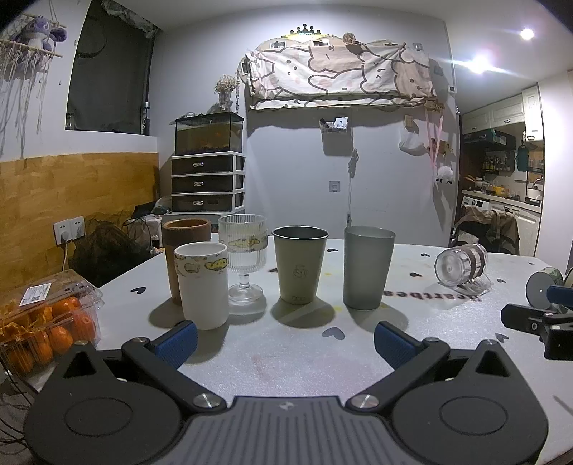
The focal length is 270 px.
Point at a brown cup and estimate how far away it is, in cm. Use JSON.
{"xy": [178, 233], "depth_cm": 33.6}
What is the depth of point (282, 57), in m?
1.081
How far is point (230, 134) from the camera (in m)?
1.108
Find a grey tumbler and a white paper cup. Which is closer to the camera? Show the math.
Grey tumbler: pixel (369, 247), depth ≈ 34.6 cm
White paper cup: pixel (201, 264), depth ≈ 28.1 cm
Compare the depths: 28.1 < 34.6
Closer: white paper cup
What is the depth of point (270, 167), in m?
1.307
